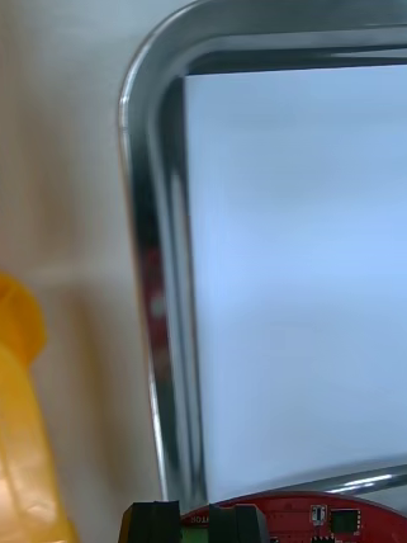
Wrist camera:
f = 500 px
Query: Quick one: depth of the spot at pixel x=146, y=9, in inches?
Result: Approximately 7.3 inches.
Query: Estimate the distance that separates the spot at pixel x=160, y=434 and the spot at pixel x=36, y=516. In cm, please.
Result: Estimated: 6.1 centimeters.
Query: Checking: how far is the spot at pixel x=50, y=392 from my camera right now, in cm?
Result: Roughly 23.2 centimeters.
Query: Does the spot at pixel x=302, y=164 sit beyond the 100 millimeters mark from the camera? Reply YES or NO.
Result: YES.
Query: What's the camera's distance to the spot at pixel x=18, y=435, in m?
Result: It's 0.160 meters away.
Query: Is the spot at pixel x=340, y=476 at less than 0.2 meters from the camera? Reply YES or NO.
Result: NO.
